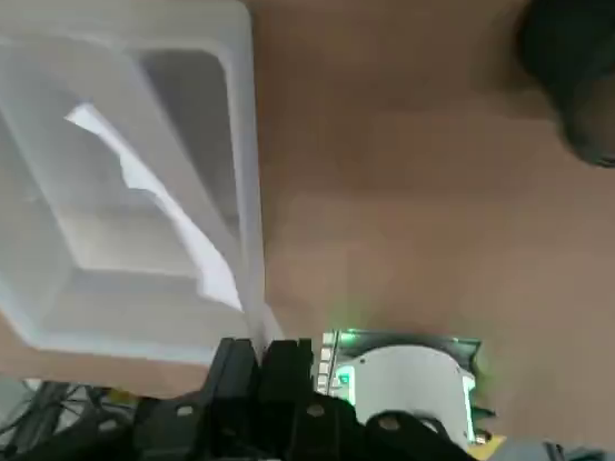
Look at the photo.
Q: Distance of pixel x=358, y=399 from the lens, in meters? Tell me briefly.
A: About 0.532m from the camera.
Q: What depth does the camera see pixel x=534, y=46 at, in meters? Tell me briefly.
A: About 0.265m.
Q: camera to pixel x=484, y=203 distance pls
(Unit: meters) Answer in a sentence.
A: It's 0.390m away.
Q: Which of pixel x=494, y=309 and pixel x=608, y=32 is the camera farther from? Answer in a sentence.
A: It's pixel x=494, y=309.
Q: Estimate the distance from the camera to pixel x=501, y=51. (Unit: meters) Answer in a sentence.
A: I'd estimate 0.295m.
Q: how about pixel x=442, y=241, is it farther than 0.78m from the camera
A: Nope
